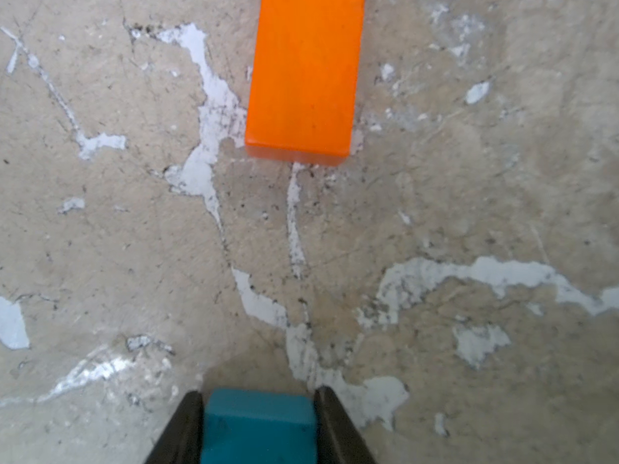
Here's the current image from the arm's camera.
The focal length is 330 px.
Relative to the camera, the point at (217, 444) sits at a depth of 0.08 meters.
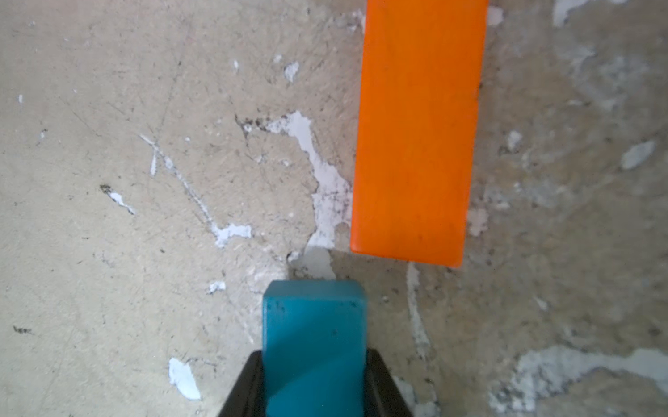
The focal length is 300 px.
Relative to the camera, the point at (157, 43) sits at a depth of 0.11 meters.
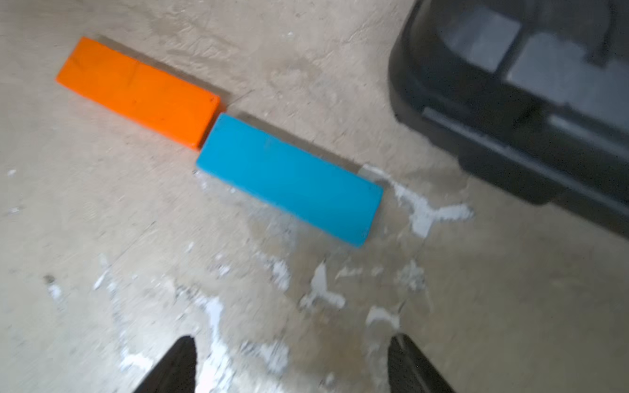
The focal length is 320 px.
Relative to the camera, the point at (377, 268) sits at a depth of 0.16 meters.
